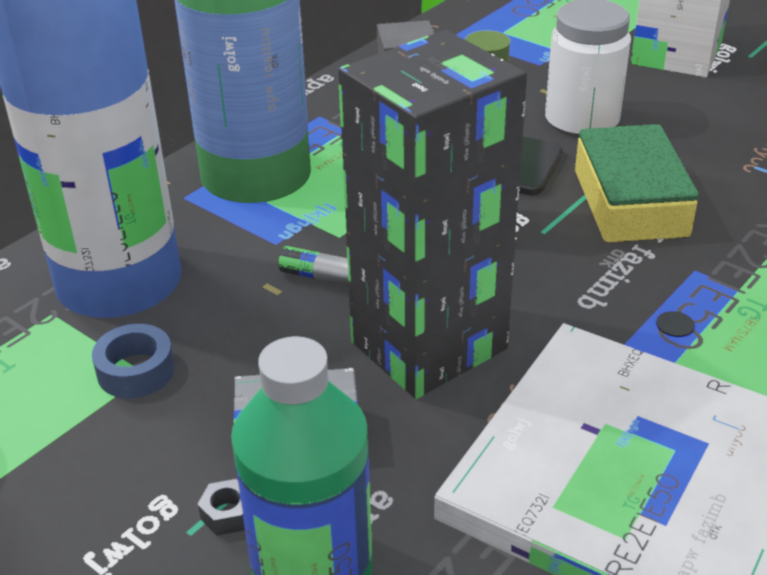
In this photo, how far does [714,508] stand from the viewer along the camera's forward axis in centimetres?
57.7

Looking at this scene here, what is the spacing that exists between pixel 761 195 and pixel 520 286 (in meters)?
0.221

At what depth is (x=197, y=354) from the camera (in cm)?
70.7

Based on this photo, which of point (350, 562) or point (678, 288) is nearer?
point (350, 562)

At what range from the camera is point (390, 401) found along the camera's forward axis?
670mm

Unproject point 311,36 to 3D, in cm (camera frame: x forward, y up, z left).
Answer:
(282.8, 64.7, 18.7)

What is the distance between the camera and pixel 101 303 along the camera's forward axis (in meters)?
0.730

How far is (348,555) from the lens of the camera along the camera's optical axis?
53.1 cm

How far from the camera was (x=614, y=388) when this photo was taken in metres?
0.649

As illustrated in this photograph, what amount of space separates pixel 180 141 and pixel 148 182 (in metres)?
1.780

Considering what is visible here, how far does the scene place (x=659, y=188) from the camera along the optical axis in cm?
77.8

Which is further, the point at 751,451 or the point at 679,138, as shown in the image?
the point at 679,138

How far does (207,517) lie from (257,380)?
8.7 cm

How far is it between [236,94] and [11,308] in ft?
0.707

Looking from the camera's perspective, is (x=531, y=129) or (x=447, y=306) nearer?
(x=447, y=306)

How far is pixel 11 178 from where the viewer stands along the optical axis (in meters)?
2.325

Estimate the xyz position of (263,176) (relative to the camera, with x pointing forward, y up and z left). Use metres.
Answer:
(0.828, 0.084, 0.091)
